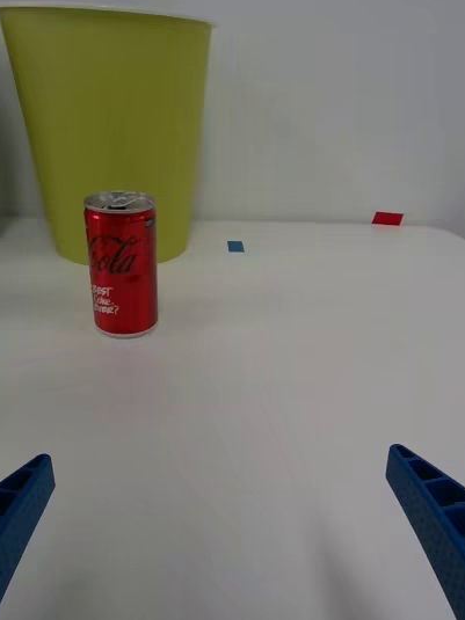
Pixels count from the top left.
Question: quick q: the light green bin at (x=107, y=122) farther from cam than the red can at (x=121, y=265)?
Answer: yes

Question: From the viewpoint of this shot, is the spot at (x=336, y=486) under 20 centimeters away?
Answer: no

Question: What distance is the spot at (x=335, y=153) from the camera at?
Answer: 63.2 centimeters.

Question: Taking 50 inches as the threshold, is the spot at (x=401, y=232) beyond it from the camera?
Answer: no

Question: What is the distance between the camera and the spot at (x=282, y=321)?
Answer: Maybe 40.8 centimeters.

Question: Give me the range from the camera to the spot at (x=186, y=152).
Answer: It's 46.6 centimeters away.

